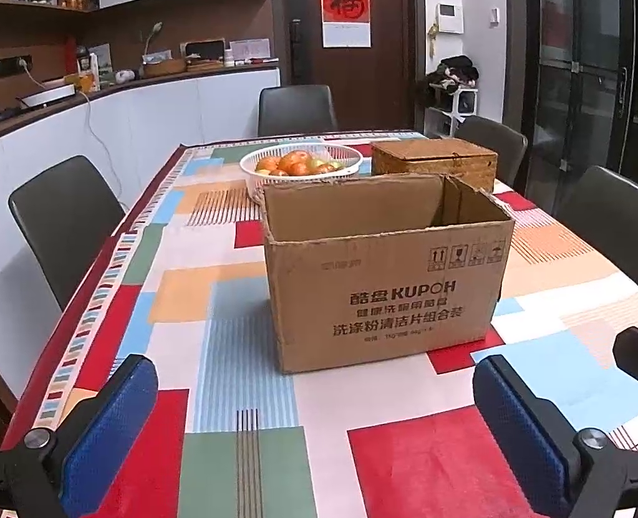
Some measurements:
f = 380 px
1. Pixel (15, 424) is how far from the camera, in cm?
28.6
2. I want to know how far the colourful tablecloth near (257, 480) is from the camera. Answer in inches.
10.8
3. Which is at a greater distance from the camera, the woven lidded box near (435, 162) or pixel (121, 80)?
pixel (121, 80)
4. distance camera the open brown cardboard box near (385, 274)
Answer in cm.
32.6
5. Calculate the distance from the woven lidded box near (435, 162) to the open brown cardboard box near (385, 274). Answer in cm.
47.3
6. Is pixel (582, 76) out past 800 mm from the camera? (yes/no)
yes
